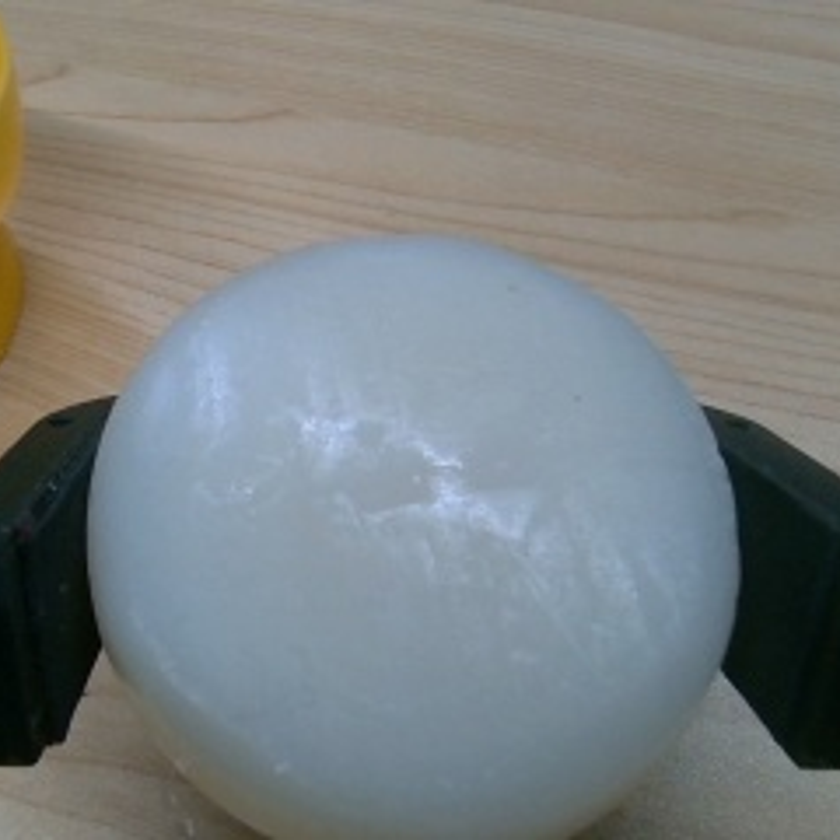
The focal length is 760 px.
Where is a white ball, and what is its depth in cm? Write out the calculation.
Pixel: (414, 537)
Edge pixels: (92, 539), (733, 539)
Apparent size = 733 − 92 = 641 px
True size ≈ 6.1 cm
Distance = focal length × true size ÷ apparent size = 760 × 6.1 ÷ 641 = 7.2 cm
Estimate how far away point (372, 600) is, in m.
0.065
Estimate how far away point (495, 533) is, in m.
0.067
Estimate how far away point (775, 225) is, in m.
0.159
